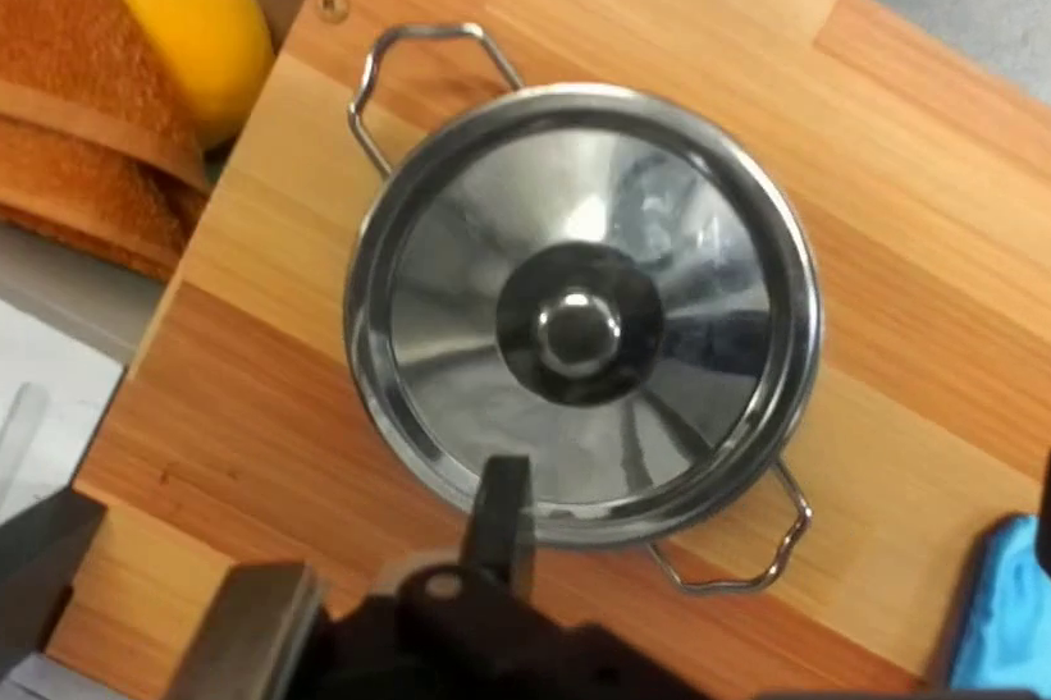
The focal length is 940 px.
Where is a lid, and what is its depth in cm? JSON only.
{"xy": [585, 306], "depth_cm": 20.8}
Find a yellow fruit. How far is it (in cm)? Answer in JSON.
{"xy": [199, 15], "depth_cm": 27.2}
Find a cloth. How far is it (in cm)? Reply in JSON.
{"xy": [1029, 645], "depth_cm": 24.5}
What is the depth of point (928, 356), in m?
0.239
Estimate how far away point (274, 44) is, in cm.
30.2
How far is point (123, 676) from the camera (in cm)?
25.8
